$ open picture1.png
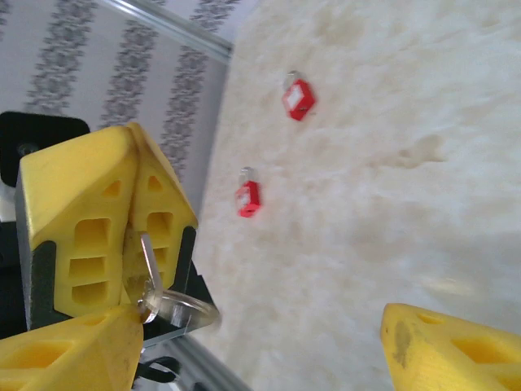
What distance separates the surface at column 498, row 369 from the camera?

Along the camera's viewing axis, the surface at column 498, row 369 is 6.0 centimeters out.

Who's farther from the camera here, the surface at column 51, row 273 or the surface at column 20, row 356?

Between the surface at column 51, row 273 and the surface at column 20, row 356, the object deeper in the scene is the surface at column 51, row 273.

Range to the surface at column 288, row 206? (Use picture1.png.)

The surface at column 288, row 206 lies at roughly 42.9 centimeters from the camera.

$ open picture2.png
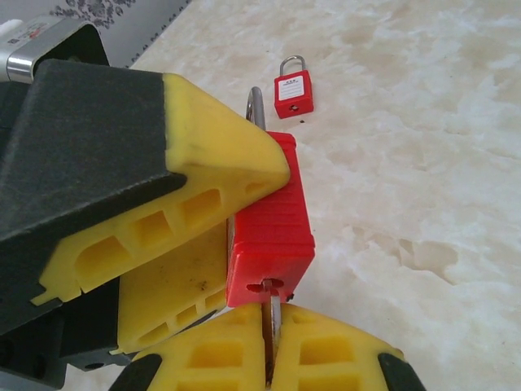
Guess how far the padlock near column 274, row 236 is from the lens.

The depth at the padlock near column 274, row 236 is 8.1 centimeters.

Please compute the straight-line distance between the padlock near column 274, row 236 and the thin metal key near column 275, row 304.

From the padlock near column 274, row 236 to the thin metal key near column 275, row 304 it is 1.9 centimeters.

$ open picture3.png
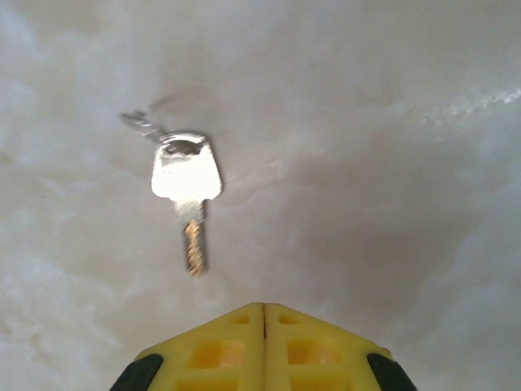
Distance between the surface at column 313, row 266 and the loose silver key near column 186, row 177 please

The 3D distance between the surface at column 313, row 266 and the loose silver key near column 186, row 177 comes to 5.3 centimeters.

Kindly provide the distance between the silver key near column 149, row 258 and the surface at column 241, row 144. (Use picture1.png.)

The distance separating the silver key near column 149, row 258 and the surface at column 241, row 144 is roughly 51.8 centimeters.

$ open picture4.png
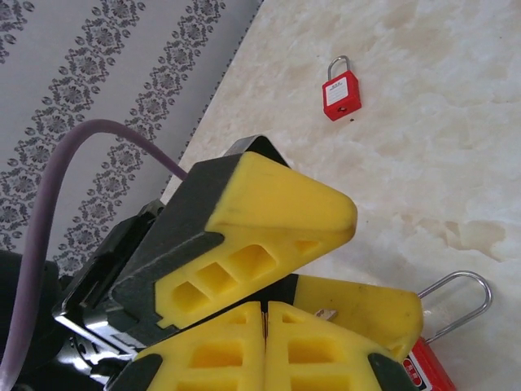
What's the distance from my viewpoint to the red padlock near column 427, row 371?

From the lens, the red padlock near column 427, row 371 is about 20.8 centimeters away.

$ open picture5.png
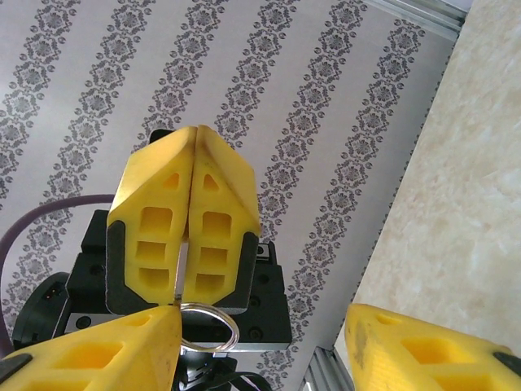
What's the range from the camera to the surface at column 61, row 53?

The depth at the surface at column 61, row 53 is 63.7 centimeters.

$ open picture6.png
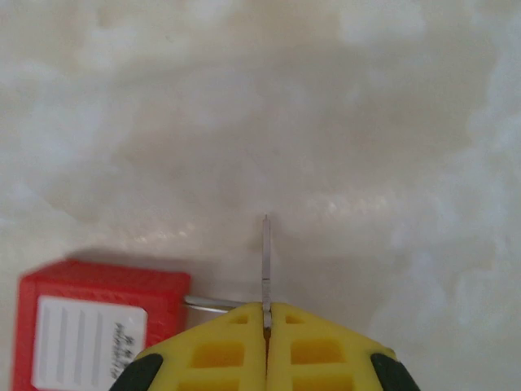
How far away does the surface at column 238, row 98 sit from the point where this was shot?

From the viewpoint of this photo, the surface at column 238, row 98 is 10.5 centimeters away.

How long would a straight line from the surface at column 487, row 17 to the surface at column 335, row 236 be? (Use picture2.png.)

The distance of the surface at column 487, row 17 from the surface at column 335, row 236 is about 28.2 centimeters.

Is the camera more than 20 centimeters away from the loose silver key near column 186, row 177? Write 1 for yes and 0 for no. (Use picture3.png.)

0

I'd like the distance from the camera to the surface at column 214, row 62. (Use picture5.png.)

The surface at column 214, row 62 is at a depth of 65.4 centimeters.

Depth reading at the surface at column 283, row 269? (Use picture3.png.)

The distance from the camera to the surface at column 283, row 269 is 11.1 centimeters.

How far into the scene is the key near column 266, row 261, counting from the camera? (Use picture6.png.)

The depth at the key near column 266, row 261 is 10.9 centimeters.

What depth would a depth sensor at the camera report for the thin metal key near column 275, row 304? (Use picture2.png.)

From where the picture was taken, the thin metal key near column 275, row 304 is about 8.4 centimeters away.

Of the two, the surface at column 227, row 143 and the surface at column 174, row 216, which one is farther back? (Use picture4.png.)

Of the surface at column 227, row 143 and the surface at column 174, row 216, the more distant from the viewpoint is the surface at column 227, row 143.

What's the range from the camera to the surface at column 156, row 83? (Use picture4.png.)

The surface at column 156, row 83 lies at roughly 64.9 centimeters from the camera.

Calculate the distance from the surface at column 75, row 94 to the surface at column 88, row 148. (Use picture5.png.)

The surface at column 75, row 94 and the surface at column 88, row 148 are 11.1 centimeters apart.

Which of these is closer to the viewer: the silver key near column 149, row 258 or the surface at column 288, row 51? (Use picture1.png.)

For the silver key near column 149, row 258 versus the surface at column 288, row 51, closer to the camera is the silver key near column 149, row 258.

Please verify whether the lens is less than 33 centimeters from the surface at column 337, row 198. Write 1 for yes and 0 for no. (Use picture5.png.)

0

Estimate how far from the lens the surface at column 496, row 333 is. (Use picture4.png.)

Along the camera's viewing axis, the surface at column 496, row 333 is 20.8 centimeters out.

